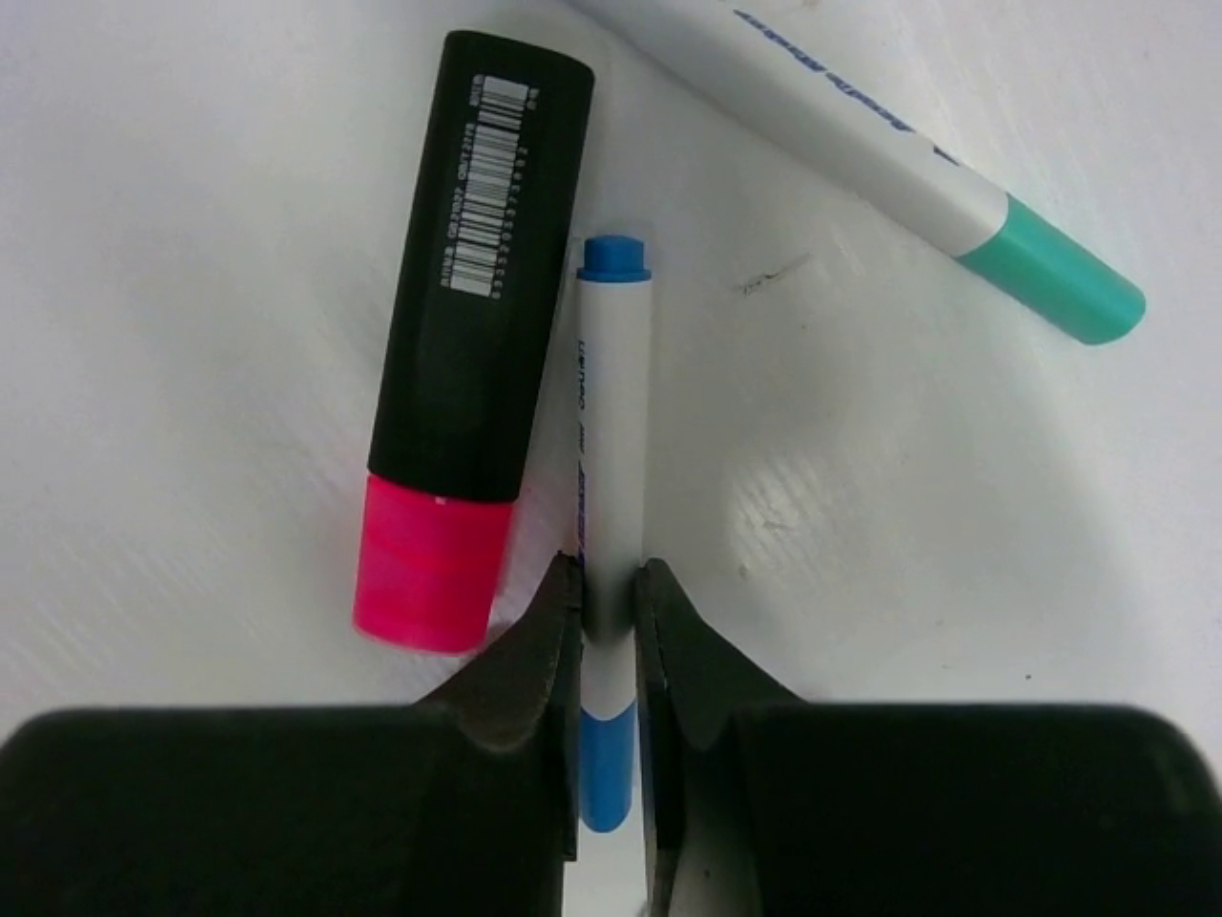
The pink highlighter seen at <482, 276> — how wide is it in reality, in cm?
2.6 centimeters wide.
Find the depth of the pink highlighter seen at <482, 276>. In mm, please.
Estimated at 119 millimeters.
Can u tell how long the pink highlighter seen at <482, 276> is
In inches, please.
4.1 inches, roughly.
